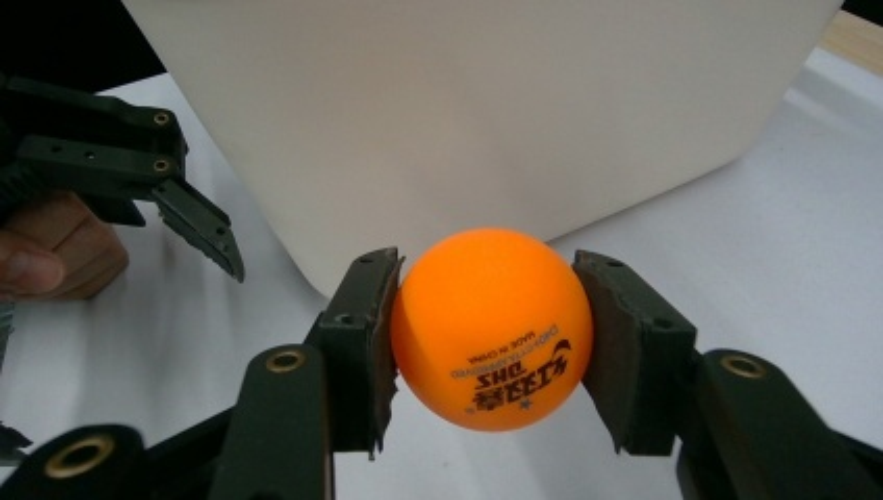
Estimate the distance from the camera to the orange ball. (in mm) About 65 millimetres.
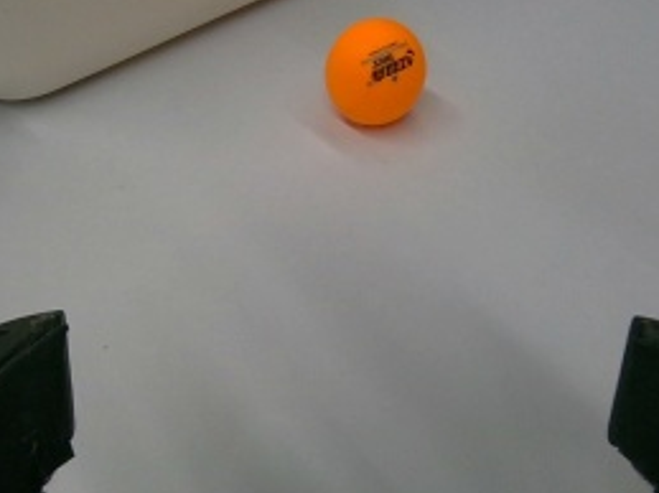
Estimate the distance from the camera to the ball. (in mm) About 204 millimetres.
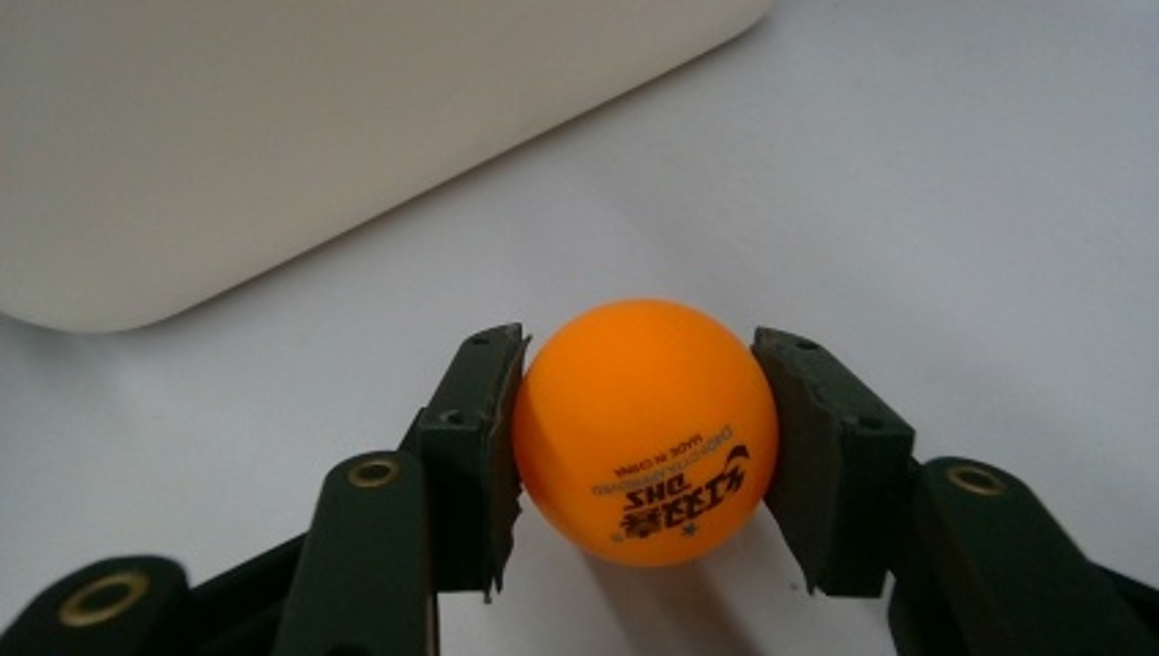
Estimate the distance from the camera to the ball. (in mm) About 63 millimetres.
